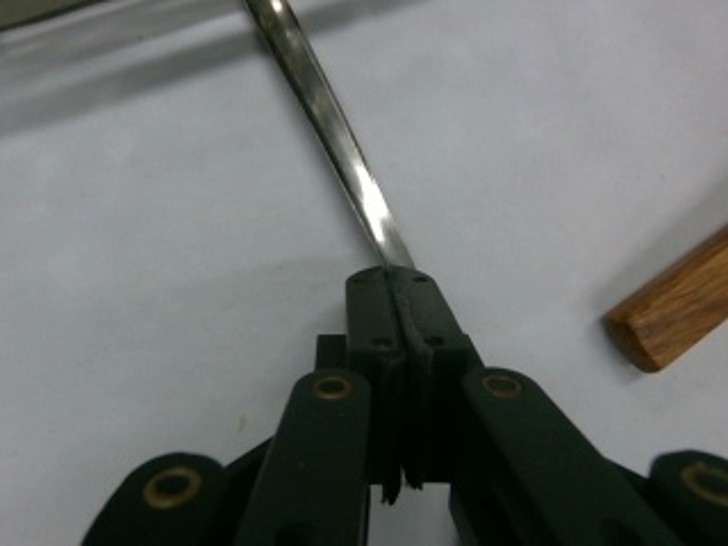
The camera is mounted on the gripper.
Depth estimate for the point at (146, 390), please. About 10.5 centimeters.
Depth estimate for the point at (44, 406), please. About 10.2 centimeters.
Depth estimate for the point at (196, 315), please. About 10.9 centimeters.
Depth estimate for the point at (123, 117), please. About 11.4 centimeters.
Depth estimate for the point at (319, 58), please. About 12.2 centimeters.
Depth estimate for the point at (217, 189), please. About 11.4 centimeters.
